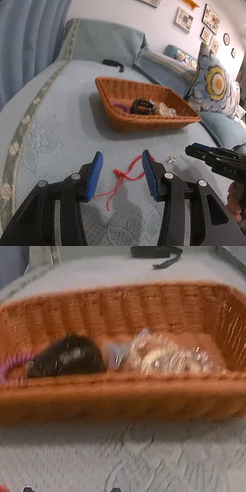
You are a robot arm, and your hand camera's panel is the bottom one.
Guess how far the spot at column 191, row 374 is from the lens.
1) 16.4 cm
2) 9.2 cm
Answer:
1
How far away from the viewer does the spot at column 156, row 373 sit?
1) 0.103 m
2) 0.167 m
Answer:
2
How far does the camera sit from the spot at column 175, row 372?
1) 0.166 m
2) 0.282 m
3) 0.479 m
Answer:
1
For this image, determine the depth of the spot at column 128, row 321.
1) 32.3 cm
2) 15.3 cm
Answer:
1
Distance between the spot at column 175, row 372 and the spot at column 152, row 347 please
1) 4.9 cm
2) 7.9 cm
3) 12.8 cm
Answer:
2
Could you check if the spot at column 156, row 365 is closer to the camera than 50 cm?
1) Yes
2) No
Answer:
1
